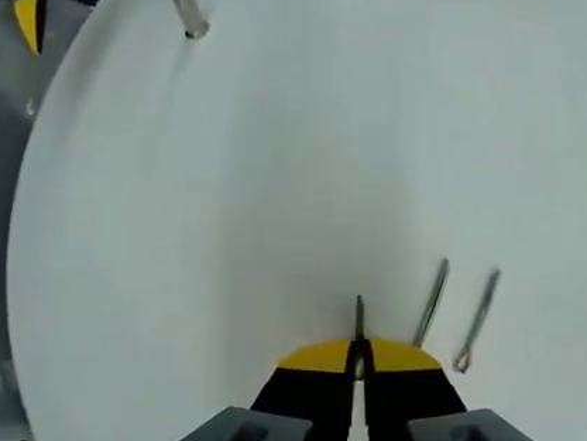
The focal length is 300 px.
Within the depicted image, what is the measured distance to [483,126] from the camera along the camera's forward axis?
135 millimetres

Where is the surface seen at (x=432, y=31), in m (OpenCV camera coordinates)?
(0.086, -0.126, 0.153)

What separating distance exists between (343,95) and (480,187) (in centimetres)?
8.7

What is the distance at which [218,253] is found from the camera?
0.449 ft

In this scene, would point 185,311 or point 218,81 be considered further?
point 218,81

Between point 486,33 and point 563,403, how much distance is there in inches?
9.97

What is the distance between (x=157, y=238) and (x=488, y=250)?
0.16 meters

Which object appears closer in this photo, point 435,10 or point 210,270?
point 210,270

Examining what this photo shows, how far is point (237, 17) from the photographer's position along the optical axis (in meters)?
0.17

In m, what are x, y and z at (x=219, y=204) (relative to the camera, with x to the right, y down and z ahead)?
(-0.036, -0.008, 0.142)

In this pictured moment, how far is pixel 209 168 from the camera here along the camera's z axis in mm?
147

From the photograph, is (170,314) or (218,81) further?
(218,81)

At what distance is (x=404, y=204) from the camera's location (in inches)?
5.16

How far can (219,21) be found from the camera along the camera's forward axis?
0.574ft

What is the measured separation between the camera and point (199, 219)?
0.14 metres

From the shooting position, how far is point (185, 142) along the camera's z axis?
0.15 meters

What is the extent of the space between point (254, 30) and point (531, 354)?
25.2 centimetres

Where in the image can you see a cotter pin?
(359, 320)
